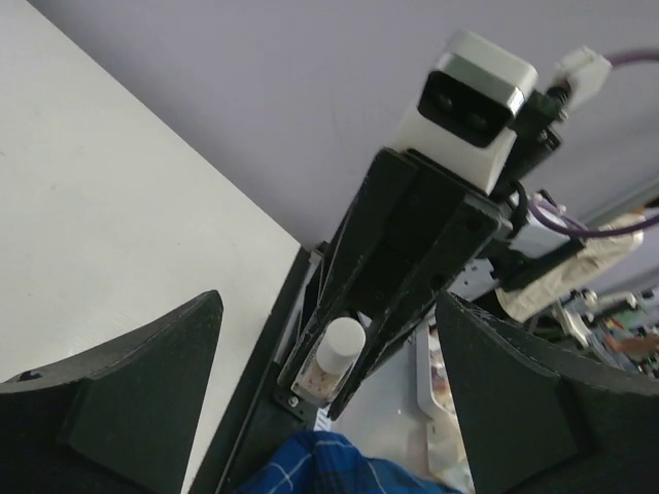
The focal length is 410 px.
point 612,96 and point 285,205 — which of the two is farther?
point 285,205

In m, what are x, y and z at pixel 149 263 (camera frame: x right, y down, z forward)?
(-0.251, 0.015, 0.555)

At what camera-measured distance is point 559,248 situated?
491mm

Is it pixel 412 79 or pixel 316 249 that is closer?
pixel 412 79

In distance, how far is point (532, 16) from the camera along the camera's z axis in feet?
1.968

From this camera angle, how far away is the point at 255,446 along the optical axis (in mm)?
516

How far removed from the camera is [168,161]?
0.698m

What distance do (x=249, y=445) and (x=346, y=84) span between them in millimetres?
589

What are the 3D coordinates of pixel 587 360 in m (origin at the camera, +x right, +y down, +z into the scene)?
(0.054, 0.023, 0.084)

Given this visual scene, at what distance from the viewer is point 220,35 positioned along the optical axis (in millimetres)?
699

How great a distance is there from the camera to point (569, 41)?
1.988 ft

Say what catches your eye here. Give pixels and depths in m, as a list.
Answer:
- cap (340, 345): 0.157 m

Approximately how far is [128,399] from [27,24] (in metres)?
0.814

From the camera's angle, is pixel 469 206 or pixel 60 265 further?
pixel 60 265

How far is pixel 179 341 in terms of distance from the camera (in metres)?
0.111

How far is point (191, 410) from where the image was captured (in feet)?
0.393

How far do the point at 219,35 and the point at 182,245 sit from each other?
1.243ft

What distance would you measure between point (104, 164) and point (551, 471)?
2.184 feet
